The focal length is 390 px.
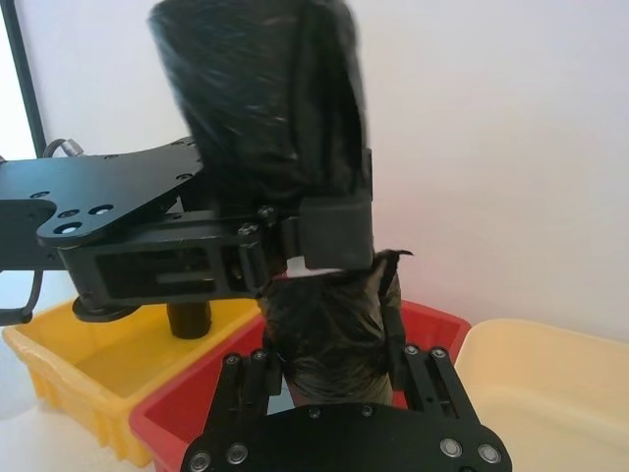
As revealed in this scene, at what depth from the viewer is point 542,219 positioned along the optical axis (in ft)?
1.227

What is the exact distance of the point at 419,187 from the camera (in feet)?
1.396

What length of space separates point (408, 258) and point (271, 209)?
1.225ft

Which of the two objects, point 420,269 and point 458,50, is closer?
point 458,50

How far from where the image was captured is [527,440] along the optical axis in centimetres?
32.6

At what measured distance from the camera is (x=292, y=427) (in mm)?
106

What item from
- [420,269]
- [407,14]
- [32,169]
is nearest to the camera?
[32,169]

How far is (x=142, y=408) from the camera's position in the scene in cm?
26.3

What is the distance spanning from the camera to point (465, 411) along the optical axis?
0.404 ft

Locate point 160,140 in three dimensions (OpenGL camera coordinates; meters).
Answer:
(-0.245, 0.152, -0.615)

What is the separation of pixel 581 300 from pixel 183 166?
0.402 metres

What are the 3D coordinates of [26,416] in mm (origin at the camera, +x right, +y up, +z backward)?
(-257, -161, -342)

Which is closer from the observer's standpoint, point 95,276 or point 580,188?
point 95,276

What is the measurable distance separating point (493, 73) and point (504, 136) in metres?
0.059

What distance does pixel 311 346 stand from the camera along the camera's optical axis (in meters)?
0.140

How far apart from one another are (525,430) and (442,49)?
0.357 meters

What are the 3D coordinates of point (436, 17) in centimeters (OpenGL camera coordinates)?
(11.7, 20.8, -36.7)

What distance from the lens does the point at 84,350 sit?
408 millimetres

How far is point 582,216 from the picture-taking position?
1.168 ft

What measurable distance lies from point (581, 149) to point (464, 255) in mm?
147

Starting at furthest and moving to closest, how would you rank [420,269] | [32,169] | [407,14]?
[420,269]
[407,14]
[32,169]

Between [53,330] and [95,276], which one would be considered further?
[53,330]

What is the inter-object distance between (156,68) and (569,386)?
64.8cm
